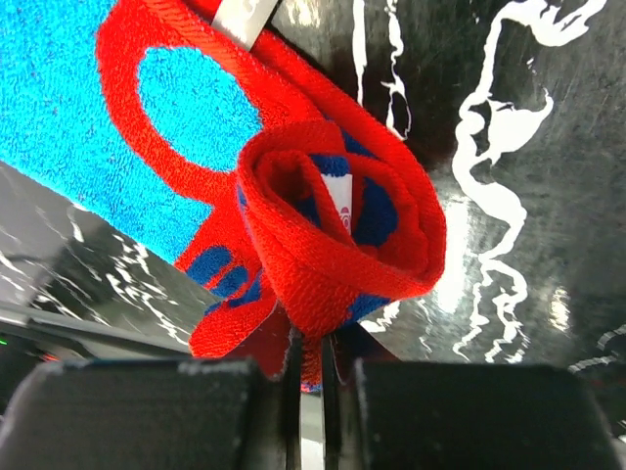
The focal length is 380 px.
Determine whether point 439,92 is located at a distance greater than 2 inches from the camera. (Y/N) Y
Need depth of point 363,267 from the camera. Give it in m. 0.090 metres
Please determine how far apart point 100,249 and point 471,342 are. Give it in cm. 21.9 centimetres
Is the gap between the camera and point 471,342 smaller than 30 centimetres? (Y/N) Y
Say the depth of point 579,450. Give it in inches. 1.1 inches
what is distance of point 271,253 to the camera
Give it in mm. 93 millimetres
